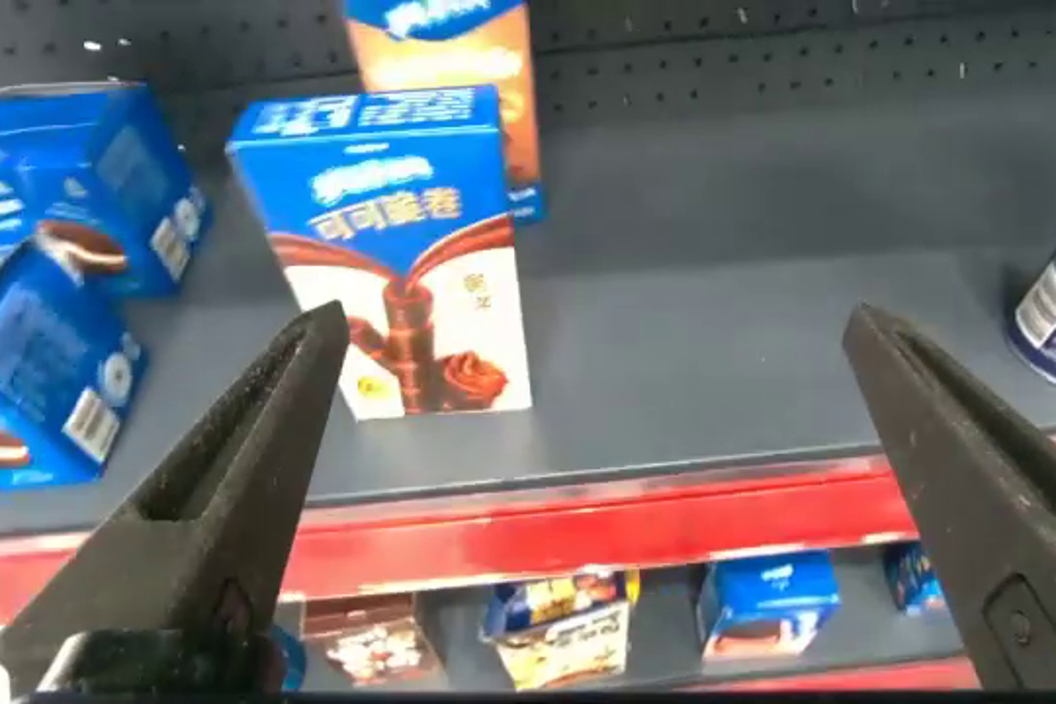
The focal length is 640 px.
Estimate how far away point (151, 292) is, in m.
0.34
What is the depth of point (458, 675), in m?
0.58
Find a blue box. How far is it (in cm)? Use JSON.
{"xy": [30, 352], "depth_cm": 24.4}
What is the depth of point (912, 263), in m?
0.32
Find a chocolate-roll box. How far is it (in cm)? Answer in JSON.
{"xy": [370, 169], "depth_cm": 19.3}
